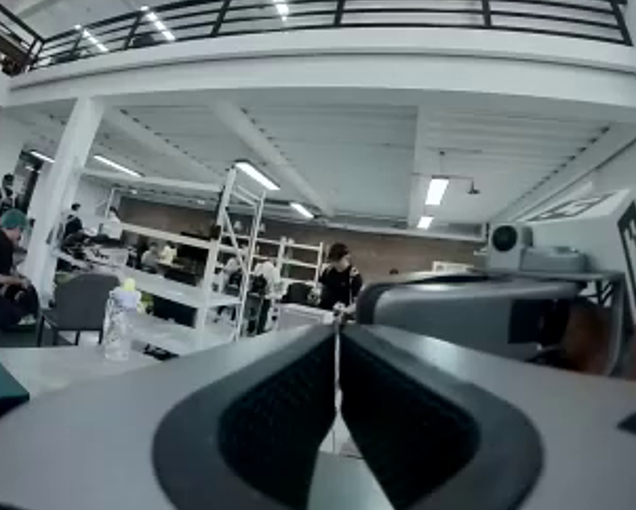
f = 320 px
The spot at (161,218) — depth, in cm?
621.9
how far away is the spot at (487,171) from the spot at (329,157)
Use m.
2.033
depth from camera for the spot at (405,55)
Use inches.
71.4
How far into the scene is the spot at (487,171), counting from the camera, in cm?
338.1
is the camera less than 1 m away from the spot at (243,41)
Nope
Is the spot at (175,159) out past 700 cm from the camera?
Nope
